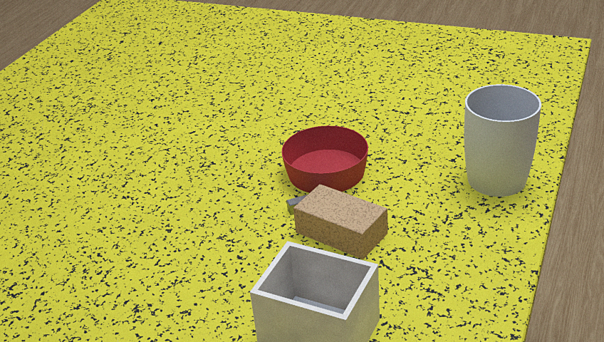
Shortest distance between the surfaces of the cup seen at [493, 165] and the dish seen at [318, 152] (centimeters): 12.7
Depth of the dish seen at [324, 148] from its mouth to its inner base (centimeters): 3.6
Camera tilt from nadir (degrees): 55
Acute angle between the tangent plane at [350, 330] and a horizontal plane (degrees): 90
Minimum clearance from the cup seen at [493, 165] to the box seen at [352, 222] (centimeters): 13.9
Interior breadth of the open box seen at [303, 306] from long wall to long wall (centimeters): 7.4
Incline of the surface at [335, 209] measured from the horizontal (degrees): 0
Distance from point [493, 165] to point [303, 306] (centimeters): 35.1
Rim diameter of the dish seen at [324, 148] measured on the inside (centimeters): 11.6
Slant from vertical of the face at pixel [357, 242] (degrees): 0
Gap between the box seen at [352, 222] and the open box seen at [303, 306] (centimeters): 8.4
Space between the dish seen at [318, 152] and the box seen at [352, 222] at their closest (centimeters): 2.5
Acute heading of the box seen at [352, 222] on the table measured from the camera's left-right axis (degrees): 36
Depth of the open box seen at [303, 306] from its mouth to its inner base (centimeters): 7.4
